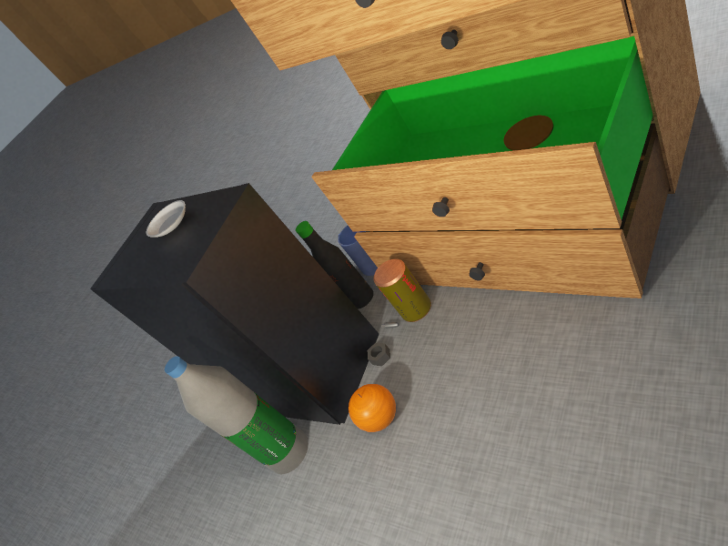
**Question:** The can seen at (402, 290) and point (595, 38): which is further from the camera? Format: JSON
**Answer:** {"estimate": "can seen at (402, 290)"}

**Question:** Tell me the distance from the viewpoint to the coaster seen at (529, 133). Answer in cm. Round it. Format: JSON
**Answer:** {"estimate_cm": 103}

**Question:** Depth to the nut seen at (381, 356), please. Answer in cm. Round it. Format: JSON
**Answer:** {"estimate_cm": 107}

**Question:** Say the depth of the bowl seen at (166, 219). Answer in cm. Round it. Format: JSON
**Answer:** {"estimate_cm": 95}

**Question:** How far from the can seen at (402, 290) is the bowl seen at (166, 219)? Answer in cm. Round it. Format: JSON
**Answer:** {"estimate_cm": 43}

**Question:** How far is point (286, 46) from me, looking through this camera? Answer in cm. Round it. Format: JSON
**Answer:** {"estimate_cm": 92}

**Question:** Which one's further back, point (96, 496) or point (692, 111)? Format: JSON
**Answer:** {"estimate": "point (96, 496)"}

